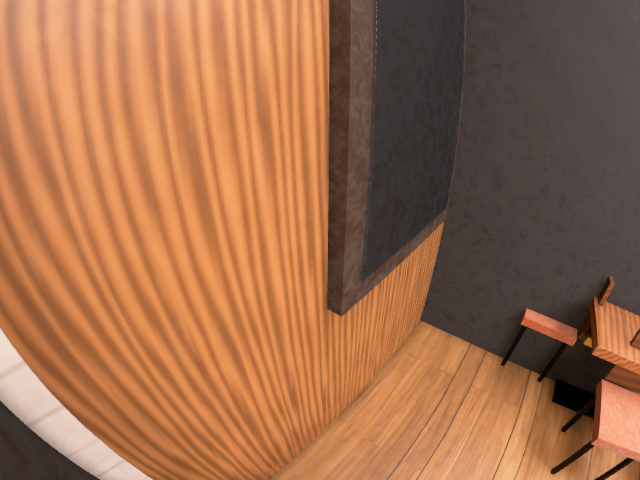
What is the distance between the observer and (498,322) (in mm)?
1693

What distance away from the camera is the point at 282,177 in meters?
0.607

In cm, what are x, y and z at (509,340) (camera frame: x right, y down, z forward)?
(130.7, 69.3, 166.8)

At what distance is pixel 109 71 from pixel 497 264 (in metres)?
1.926

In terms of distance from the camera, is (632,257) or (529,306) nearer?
(632,257)

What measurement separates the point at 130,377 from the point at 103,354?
86 millimetres

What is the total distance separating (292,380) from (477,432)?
4.072ft

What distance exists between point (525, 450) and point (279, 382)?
1539mm

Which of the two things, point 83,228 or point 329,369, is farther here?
point 329,369

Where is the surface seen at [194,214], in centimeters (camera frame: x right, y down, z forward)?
(-21.5, -4.4, 47.5)

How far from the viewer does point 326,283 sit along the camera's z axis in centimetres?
88.2

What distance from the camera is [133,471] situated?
486 millimetres

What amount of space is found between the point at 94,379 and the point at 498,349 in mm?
2233

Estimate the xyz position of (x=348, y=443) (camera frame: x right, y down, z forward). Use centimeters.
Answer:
(15.3, 109.4, 132.4)

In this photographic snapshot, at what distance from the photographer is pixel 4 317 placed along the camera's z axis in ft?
0.793

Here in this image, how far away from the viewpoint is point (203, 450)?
67.8 cm

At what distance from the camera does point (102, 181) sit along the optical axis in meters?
0.333

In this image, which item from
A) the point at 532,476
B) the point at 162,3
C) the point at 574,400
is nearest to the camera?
the point at 162,3

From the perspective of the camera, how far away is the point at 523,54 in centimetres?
103.1

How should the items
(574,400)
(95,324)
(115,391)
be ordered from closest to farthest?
1. (95,324)
2. (115,391)
3. (574,400)

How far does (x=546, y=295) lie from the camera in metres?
1.402

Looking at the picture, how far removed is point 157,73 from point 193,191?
0.204 meters

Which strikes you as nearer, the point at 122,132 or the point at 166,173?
the point at 122,132
